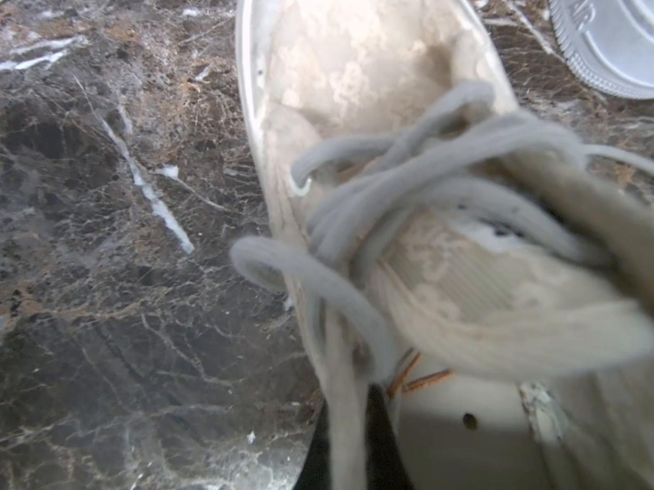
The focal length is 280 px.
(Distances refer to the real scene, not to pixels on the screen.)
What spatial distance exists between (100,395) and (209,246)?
0.249 ft

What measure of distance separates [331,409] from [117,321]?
11.6 centimetres

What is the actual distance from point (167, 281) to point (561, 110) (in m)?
0.227

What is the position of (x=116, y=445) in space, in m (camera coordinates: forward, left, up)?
(0.129, 0.090, -0.081)

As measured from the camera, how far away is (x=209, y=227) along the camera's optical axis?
0.471 ft

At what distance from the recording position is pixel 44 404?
0.436 ft

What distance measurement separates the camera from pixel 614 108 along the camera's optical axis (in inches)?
5.77

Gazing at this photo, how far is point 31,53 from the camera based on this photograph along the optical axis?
0.537 ft

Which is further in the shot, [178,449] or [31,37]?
[31,37]

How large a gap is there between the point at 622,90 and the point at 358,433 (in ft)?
0.690

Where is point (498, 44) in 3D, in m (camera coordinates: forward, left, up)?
(0.155, -0.102, 0.112)

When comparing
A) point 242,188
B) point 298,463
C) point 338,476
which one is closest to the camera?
point 338,476

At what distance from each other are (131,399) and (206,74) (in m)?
0.157

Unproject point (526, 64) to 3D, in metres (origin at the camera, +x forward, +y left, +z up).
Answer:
(0.153, -0.118, 0.099)

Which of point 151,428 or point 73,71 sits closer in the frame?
point 151,428

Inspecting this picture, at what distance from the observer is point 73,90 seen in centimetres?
15.9

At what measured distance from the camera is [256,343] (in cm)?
13.3

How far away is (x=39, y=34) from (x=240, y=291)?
0.596ft

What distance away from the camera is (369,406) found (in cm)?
8.1

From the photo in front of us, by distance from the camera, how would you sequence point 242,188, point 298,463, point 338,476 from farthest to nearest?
point 242,188 > point 298,463 > point 338,476

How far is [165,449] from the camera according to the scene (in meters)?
0.128

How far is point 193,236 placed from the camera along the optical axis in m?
0.143
